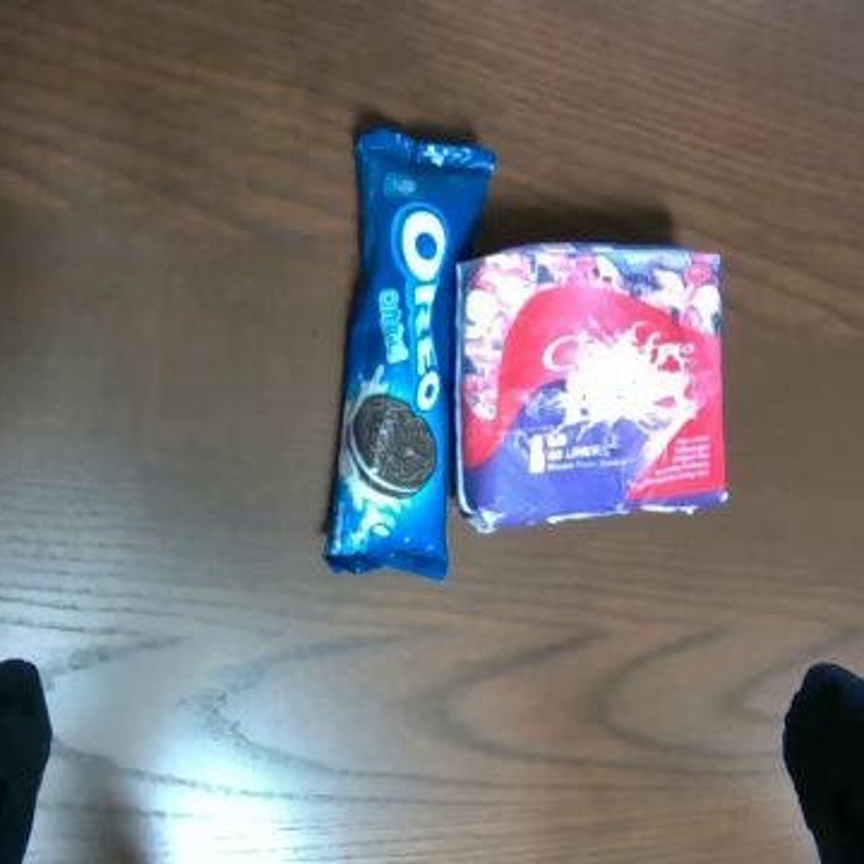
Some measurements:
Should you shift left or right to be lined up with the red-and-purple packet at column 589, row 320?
Confirmed: right.
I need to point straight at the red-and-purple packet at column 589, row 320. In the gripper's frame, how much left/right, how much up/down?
Move the gripper 7.7 centimetres to the right and 3.2 centimetres down.
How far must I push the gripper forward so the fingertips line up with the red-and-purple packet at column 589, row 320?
Approx. 25.4 centimetres.
